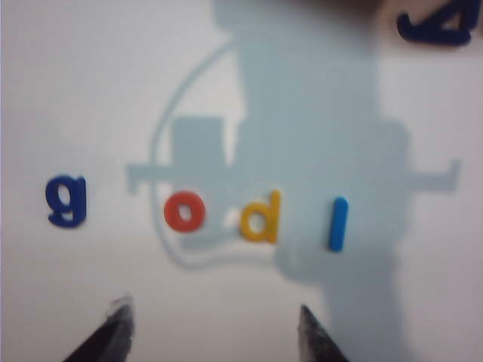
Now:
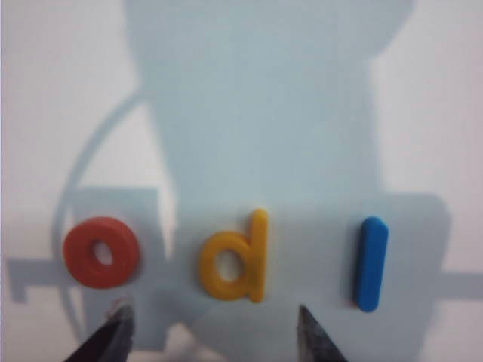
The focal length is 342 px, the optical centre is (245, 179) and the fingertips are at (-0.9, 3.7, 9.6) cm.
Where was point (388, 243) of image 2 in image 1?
[349, 212]
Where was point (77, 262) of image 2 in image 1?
[170, 215]
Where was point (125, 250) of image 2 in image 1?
[198, 210]
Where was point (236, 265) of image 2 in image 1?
[262, 222]
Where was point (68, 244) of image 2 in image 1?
[167, 205]
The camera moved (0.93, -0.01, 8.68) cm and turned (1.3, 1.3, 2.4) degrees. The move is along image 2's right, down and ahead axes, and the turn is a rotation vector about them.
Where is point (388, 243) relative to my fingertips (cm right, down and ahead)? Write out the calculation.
Same point in image 1: (349, 212)
Lens distortion: small
Without the rotation = (349, 212) rotated by (-1.3, -1.3, -2.4) degrees = (342, 215)
Disparity in x = 342 - 388 = -46 px
Pixels from centre = 342 - 245 = 97 px
Depth = (focal length * move right - pixels from centre * move ahead) / disparity = (342 * 0.93 - 97 * 8.68) / (-46) = (318.06 - 841.96) / (-46) = -523.9 / (-46) = 11.4 cm
Right of the camera = (x - centre x) * depth / focal length = (388 - 245) * 11.4 / 342 = 4.8 cm
Down from the camera = (y - centre y) * depth / focal length = (243 - 179) * 11.4 / 342 = 2.1 cm
From the fingertips = (right, down, depth) - fingertips = (4.8, 2.1, 11.4) - (-0.9, 3.7, 9.6) = (5.7, -1.6, 1.8) cm
Would closing now pinch that exact spot? no
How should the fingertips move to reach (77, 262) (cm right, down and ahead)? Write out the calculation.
Same point in image 1: (170, 215)
Lens distortion: small
Without the rotation = (170, 215) rotated by (-1.3, -1.3, -2.4) degrees = (163, 226)
Disparity in x = 163 - 77 = 86 px
Pixels from centre = 163 - 245 = -82 px
Depth = (focal length * move right - pixels from centre * move ahead) / disparity = (342 * 0.93 - (-82) * 8.68) / 86 = (318.06 - (-711.76)) / 86 = 1029.82 / 86 = 12.0 cm
Right of the camera = (x - centre x) * depth / focal length = (77 - 245) * 12.0 / 342 = -5.9 cm
Down from the camera = (y - centre y) * depth / focal length = (262 - 179) * 12.0 / 342 = 2.9 cm
From the fingertips = (right, down, depth) - fingertips = (-5.9, 2.9, 12.0) - (-0.9, 3.7, 9.6) = (-5.0, -0.8, 2.4) cm
Would closing now pinch that exact spot? no
